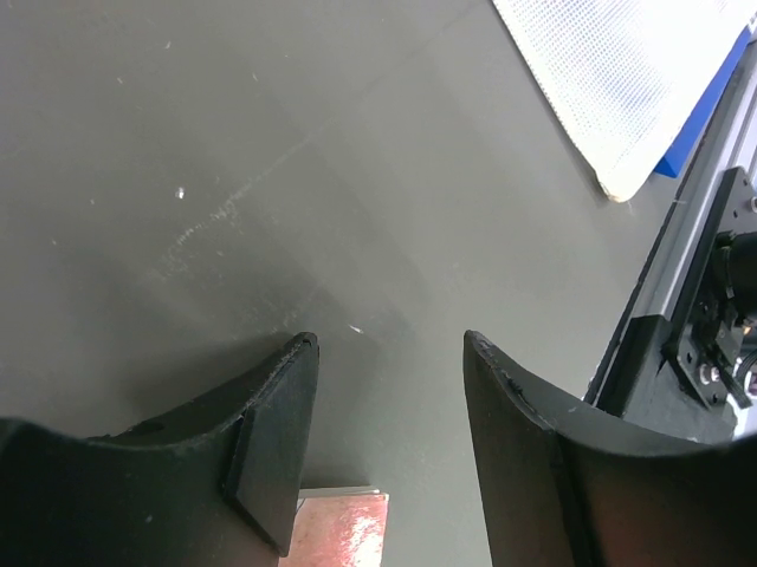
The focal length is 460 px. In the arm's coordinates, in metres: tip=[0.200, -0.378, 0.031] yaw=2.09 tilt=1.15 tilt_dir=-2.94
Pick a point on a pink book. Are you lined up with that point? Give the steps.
Pink book: at (340, 522)
Spot straight below the gripper: (358, 345)
Gap right in the image ≈ -0.011 m
Gap up in the image ≈ -0.056 m
Image right, in the arm's axes = (cos(yaw), sin(yaw)) = (cos(2.09), sin(2.09)) = (-0.496, 0.868)
Image up, in the arm's axes = (-sin(yaw), cos(yaw)) = (-0.868, -0.496)
Move = gap right · image right + gap up · image up = -0.011 · (-0.496, 0.868) + (-0.056) · (-0.868, -0.496) = (0.054, 0.018) m
New position = tip + move = (0.200, -0.378) + (0.054, 0.018) = (0.254, -0.360) m
Distance to move = √(0.054² + 0.018²) = 0.057 m
Lined up (within 0.02 m)? 0.057 ≥ 0.02, so no
